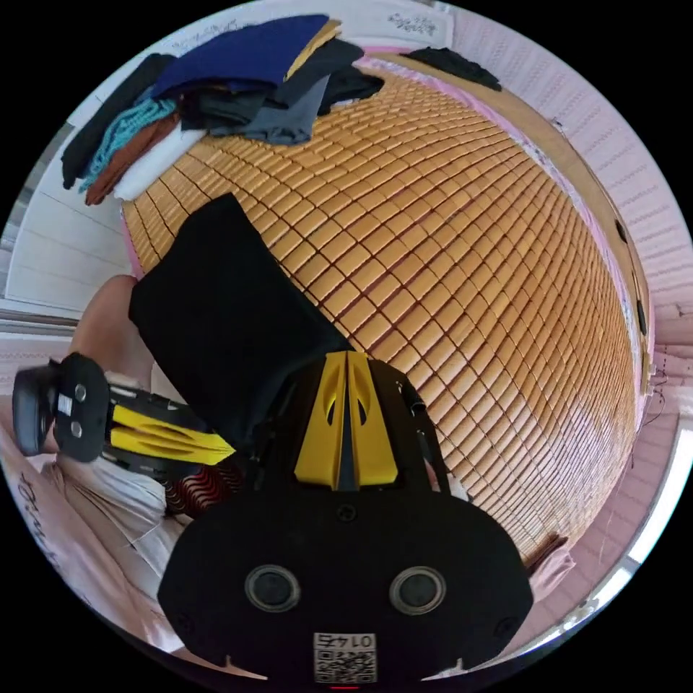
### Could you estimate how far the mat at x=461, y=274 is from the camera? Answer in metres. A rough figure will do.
approx. 0.22 metres

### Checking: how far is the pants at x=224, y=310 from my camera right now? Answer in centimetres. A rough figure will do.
approx. 20 centimetres

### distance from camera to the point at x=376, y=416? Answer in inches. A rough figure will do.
approx. 3 inches

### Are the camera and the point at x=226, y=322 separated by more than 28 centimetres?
no

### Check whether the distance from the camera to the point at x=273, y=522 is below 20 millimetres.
no

